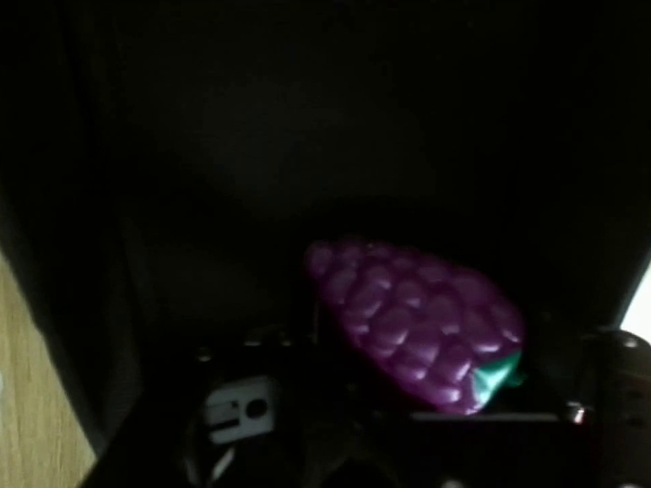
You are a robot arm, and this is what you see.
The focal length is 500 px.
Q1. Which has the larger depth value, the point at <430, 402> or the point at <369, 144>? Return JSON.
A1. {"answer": "point at <369, 144>"}

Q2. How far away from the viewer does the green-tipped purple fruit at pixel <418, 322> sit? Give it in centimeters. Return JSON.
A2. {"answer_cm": 13.7}

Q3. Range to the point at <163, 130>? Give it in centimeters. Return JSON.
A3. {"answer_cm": 14.1}

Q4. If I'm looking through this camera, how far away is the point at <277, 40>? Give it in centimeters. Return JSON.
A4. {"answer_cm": 13.5}

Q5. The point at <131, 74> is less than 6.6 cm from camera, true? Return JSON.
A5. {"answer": false}

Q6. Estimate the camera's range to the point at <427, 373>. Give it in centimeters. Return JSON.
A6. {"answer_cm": 13.2}

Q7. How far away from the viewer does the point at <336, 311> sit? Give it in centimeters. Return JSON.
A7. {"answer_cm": 14.1}

